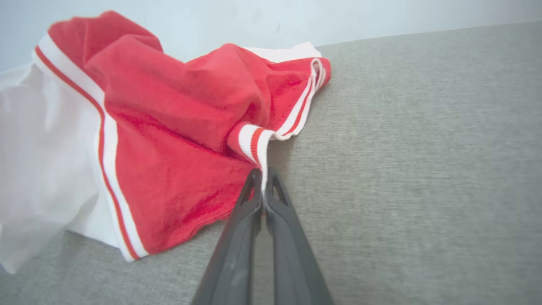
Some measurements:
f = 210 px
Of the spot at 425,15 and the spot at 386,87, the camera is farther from the spot at 425,15.
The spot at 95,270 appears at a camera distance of 120 mm.
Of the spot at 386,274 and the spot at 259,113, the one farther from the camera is the spot at 259,113.
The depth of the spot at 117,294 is 109 mm.
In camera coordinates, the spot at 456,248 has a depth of 90 mm.
